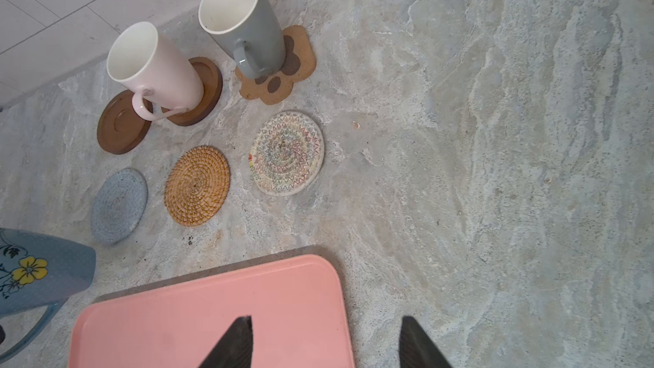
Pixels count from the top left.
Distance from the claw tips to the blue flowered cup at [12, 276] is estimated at 33.7 cm.
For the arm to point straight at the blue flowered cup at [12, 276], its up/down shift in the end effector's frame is 11.6 cm down.
